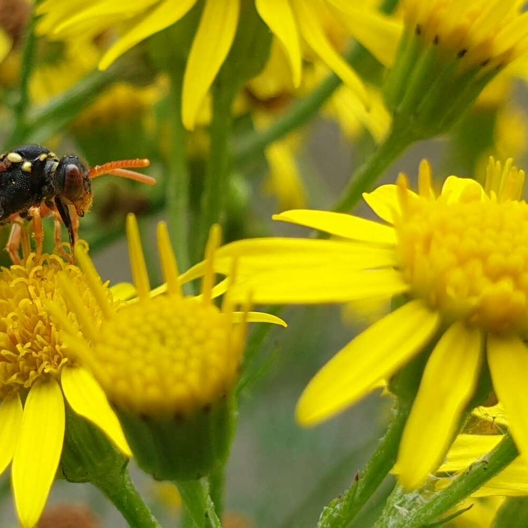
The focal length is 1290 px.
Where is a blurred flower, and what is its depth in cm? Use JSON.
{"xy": [163, 361], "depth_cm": 4.7}
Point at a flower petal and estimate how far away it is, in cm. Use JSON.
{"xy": [318, 285], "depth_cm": 4.8}
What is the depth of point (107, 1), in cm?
5.9
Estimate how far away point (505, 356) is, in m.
0.048
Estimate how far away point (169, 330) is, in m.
0.048
